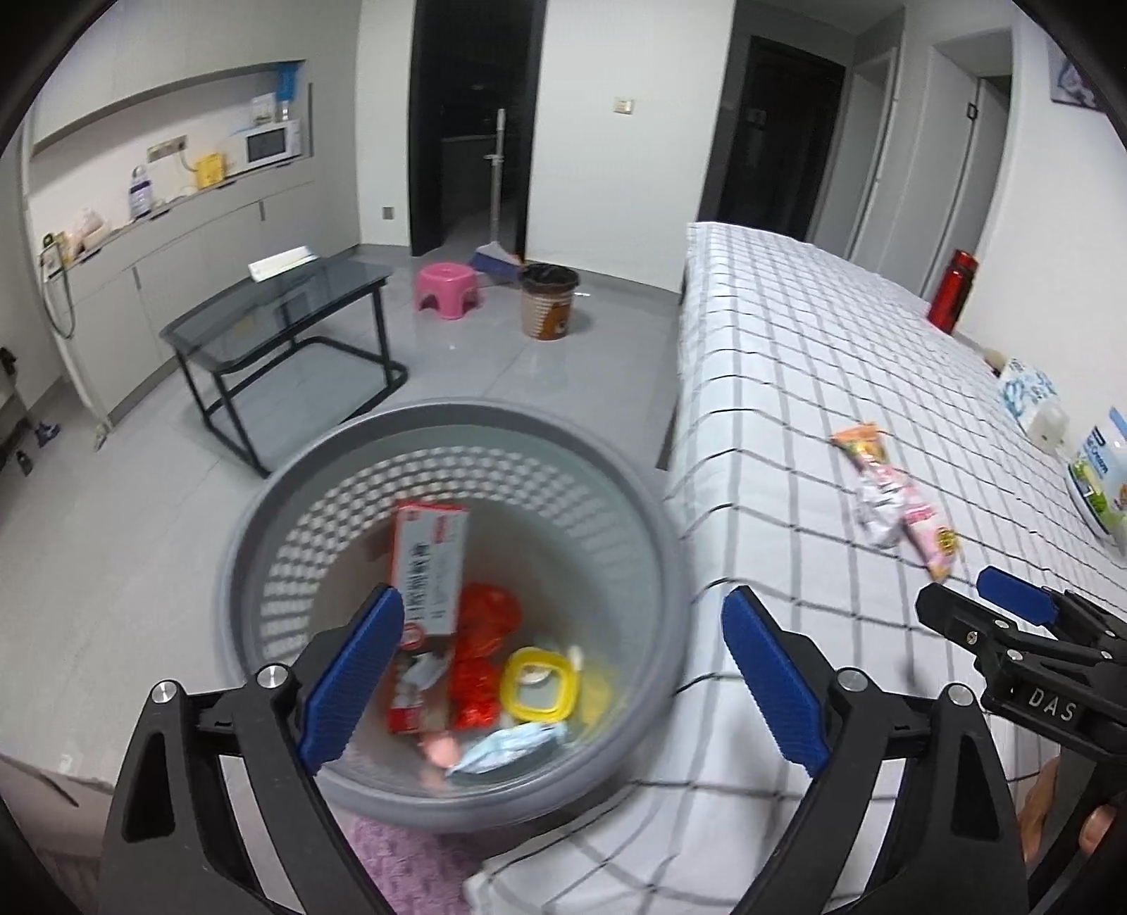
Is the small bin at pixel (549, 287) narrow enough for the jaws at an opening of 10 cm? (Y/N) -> N.
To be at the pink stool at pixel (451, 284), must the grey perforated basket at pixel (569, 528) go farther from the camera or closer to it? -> Farther.
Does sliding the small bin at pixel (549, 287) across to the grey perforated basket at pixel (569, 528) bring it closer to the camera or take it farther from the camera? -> Closer.
